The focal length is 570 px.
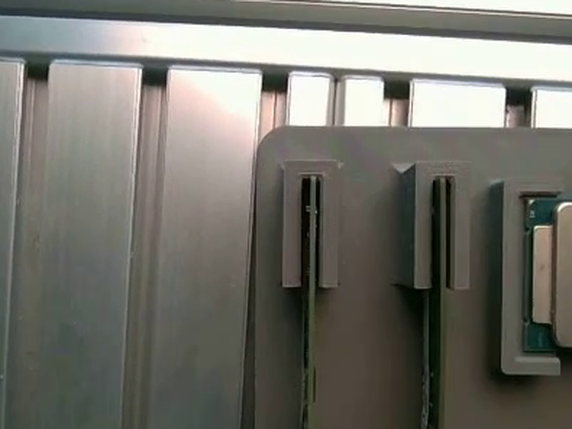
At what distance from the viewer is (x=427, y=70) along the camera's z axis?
191 millimetres

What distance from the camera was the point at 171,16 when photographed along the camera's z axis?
0.640 ft

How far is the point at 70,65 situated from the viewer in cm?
19.2

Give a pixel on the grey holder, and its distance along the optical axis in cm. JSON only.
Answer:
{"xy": [378, 397], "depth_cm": 17.5}

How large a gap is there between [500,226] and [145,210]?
0.369 feet

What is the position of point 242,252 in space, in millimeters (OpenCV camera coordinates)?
(-14, 13, 186)

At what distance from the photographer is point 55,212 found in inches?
7.44

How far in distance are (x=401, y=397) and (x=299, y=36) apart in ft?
0.398

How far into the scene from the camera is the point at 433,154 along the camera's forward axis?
0.182 m

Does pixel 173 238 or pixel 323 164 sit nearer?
pixel 323 164

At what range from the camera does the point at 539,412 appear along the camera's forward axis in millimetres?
174

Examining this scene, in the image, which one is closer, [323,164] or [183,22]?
[323,164]

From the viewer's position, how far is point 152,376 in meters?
0.184

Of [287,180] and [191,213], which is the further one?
[191,213]

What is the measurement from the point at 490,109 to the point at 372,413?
10.5 centimetres

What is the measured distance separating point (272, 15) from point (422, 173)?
77mm

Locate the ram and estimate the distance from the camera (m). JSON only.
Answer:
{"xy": [309, 323], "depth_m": 0.156}

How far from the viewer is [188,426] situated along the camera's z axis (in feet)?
0.596

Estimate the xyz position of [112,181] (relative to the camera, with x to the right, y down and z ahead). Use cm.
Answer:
(-5.8, -1.1, 19.0)
